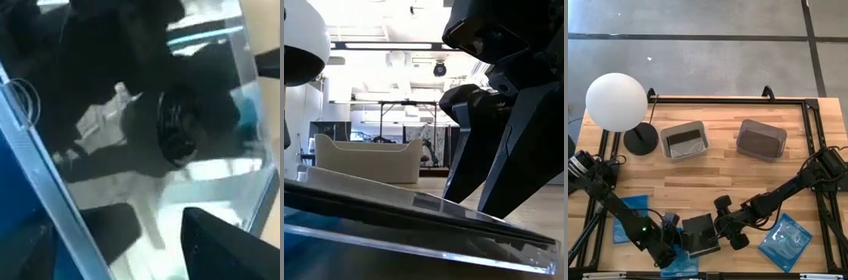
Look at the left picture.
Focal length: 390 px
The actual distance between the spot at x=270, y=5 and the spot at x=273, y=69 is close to 4.5cm.
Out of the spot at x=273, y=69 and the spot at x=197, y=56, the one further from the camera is the spot at x=273, y=69.
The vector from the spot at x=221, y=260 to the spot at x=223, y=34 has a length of 10.2cm.
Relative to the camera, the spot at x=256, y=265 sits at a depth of 7.4cm.
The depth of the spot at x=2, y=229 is 11.9cm.
